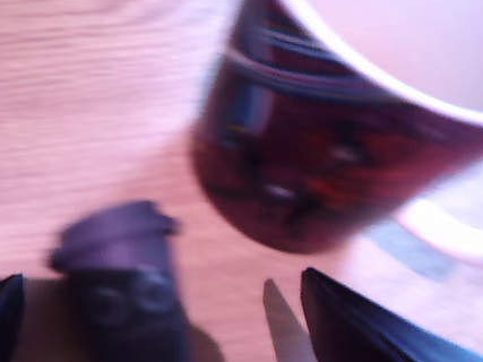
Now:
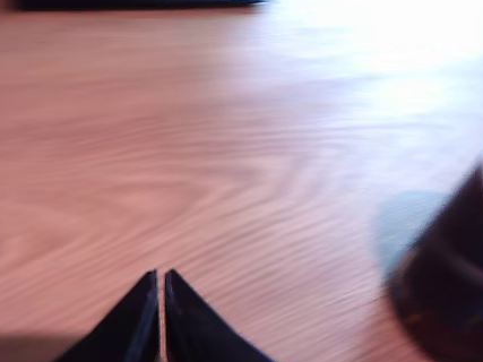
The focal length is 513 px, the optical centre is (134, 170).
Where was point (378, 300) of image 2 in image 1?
[176, 133]
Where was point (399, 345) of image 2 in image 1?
[181, 182]
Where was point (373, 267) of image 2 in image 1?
[189, 101]
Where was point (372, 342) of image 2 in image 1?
[147, 173]
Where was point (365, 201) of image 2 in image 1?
[213, 38]
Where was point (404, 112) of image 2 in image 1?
out of view
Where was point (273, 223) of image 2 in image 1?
[80, 35]
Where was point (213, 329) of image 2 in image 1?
on the gripper
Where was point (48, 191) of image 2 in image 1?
out of view
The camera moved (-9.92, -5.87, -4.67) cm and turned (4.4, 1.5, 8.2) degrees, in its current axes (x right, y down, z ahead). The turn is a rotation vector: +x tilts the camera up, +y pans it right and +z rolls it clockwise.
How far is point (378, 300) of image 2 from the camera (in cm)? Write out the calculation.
Match in image 1: (176, 133)
Lens distortion: small
Without the rotation = (176, 133) rotated by (-4.4, -1.5, -8.2) degrees = (160, 168)
Shift in x = 160 − 378 = -218 px
Pixels from centre = 160 − 134 = 26 px
Depth = (focal length × move right − pixels from centre × move ahead) ÷ shift = (513 × (-9.92) − 26 × (-4.67)) ÷ (-218) = (-5088.96 − (-121.42)) ÷ (-218) = -4967.54 ÷ (-218) = 22.8 cm
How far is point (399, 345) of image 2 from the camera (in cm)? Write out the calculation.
Match in image 1: (181, 182)
Lens distortion: small
Without the rotation = (181, 182) rotated by (-4.4, -1.5, -8.2) degrees = (172, 215)
Shift in x = 172 − 399 = -227 px
Pixels from centre = 172 − 134 = 38 px
Depth = (focal length × move right − pixels from centre × move ahead) ÷ shift = (513 × (-9.92) − 38 × (-4.67)) ÷ (-227) = (-5088.96 − (-177.46)) ÷ (-227) = -4911.5 ÷ (-227) = 21.6 cm
